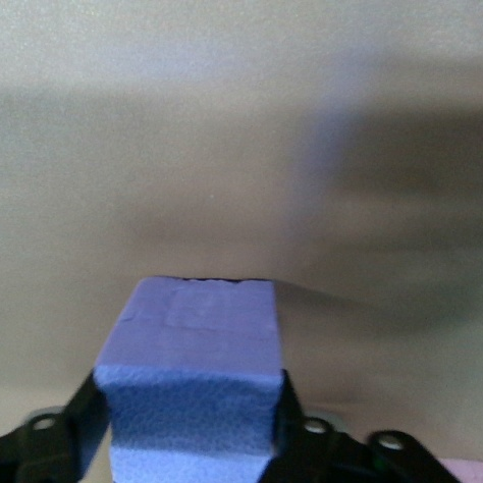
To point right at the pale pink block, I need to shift 15.3 cm right and 6.6 cm down.
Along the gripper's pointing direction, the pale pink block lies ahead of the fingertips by 4.5 cm.
